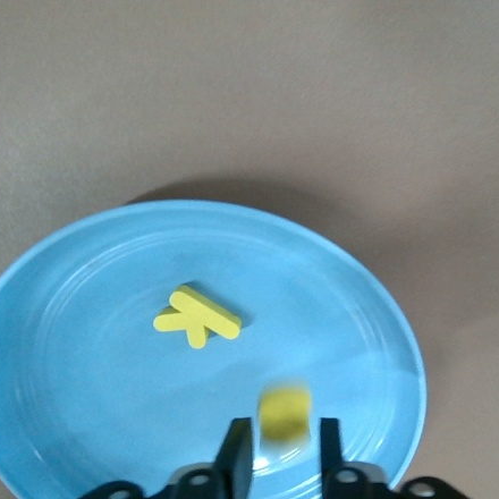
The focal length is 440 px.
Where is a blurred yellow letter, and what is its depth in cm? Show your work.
Pixel: (285, 408)
Edges: (284, 386), (284, 446)
Span in pixels = 446 - 386 = 60 px
True span: about 2.1 cm
Depth = focal length * true span / span in pixels = 440 * 2.1 / 60 = 15.4 cm
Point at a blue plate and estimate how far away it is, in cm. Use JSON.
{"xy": [48, 430], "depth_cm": 20.5}
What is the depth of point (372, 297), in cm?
18.3
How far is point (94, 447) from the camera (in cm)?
21.5
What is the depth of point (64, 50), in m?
0.157
